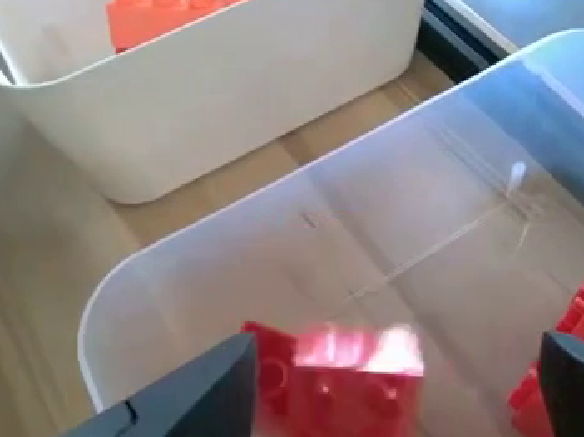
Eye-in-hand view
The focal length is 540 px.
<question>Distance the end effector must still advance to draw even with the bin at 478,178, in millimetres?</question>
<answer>155mm</answer>
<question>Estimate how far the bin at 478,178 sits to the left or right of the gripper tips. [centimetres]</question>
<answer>4.8cm right</answer>
